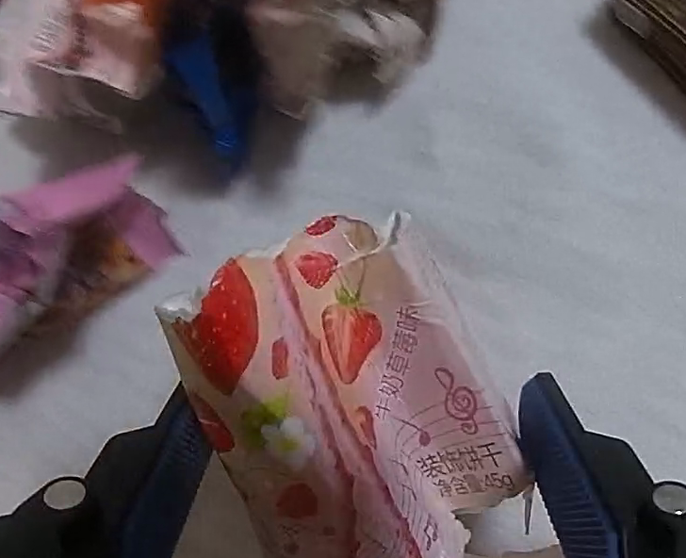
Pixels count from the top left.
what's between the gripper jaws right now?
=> a torn pink strawberry biscuit wrapper
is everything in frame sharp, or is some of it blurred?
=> items in the back are blurred
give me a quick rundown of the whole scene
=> A two-jaw gripper is at the bottom of the frame with a pink, strawberry-printed wrapper between its fingers, over a white cloth-like surface. A pink and purple wrapper lies to the left, and a blurry group of crumpled wrappers and something blue sits at the top left. Part of a brownish object shows in the top right corner.
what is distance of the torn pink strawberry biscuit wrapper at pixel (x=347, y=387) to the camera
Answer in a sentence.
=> The distance from the camera to the torn pink strawberry biscuit wrapper at pixel (x=347, y=387) comes out to 9.9 cm.
